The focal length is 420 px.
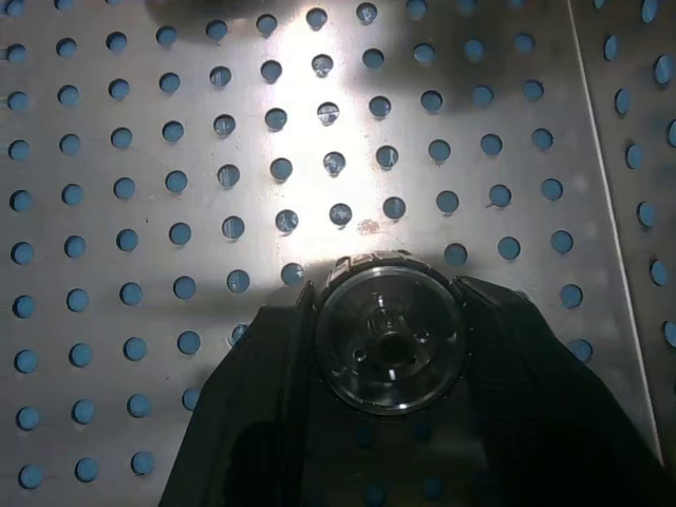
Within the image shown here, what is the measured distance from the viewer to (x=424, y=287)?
0.319ft

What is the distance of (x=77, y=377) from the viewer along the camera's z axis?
115 millimetres

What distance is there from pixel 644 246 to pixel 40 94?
0.585 feet

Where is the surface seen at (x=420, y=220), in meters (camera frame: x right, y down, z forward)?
(0.023, -0.009, 0.116)

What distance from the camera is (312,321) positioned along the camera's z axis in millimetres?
100

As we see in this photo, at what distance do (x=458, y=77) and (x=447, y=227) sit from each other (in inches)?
1.76

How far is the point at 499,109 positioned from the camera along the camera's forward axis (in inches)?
4.70

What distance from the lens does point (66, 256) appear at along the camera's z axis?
0.118 metres

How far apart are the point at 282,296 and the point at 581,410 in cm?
6.4

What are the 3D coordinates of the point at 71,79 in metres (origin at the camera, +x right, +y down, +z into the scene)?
(-0.081, -0.052, 0.125)

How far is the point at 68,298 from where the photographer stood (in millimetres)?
116

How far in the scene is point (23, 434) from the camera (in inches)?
4.46

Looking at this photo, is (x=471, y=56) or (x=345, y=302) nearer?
(x=345, y=302)

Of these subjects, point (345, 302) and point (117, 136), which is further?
point (117, 136)

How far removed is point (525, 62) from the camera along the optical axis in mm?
121

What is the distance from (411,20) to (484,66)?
2.6 cm
